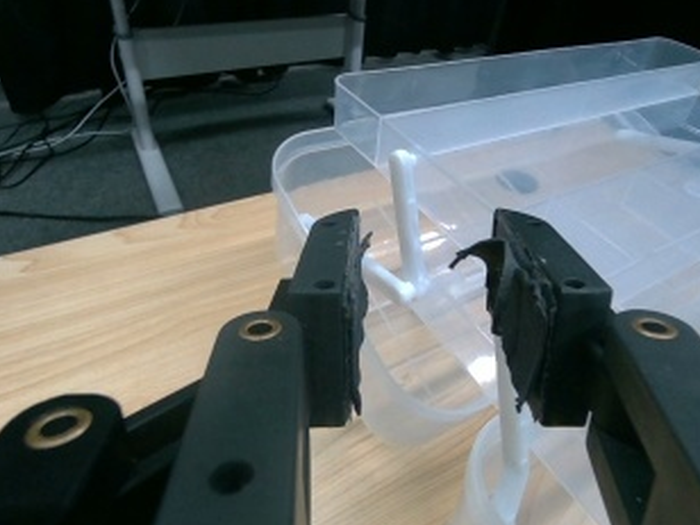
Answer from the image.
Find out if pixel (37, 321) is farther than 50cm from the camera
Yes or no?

No.

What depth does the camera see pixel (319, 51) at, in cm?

173.7cm.

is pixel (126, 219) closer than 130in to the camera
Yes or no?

Yes.

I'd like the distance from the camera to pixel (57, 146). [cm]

166.9cm.

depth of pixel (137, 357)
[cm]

34.5cm.

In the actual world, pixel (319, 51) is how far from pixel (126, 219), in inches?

34.0in.

